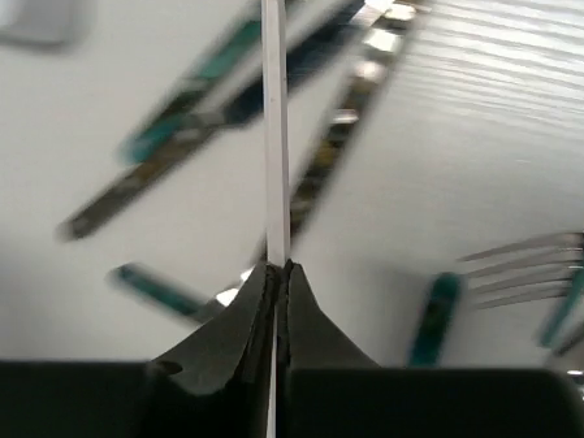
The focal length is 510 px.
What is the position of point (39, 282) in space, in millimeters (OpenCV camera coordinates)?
(-151, 38, 306)

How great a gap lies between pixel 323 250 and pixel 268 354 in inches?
5.70

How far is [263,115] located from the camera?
0.229m

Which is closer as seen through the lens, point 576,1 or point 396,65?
point 576,1

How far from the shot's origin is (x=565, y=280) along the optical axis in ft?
0.628

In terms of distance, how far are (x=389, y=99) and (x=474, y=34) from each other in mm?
40

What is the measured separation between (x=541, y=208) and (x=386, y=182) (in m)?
0.061

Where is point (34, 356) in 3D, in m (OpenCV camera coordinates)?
(-0.161, 0.087, 0.320)

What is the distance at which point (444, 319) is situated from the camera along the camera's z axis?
21.1 cm

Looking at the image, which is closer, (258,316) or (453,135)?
(258,316)

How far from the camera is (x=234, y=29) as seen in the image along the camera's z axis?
22.8 cm

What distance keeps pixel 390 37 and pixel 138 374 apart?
0.637ft

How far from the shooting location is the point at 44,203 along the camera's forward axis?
294 mm

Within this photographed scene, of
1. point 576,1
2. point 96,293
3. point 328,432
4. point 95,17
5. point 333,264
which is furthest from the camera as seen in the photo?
point 96,293

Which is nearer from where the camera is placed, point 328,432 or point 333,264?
point 328,432

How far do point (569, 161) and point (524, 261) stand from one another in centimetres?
4.1

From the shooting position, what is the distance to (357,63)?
210 millimetres

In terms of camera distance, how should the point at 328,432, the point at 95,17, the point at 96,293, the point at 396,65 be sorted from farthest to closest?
the point at 96,293 > the point at 95,17 > the point at 396,65 > the point at 328,432

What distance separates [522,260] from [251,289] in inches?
4.99

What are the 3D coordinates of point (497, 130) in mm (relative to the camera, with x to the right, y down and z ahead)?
(79, -34, 193)

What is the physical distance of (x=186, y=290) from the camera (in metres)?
0.263

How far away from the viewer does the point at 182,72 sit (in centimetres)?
24.3

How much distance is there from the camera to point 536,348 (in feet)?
0.656
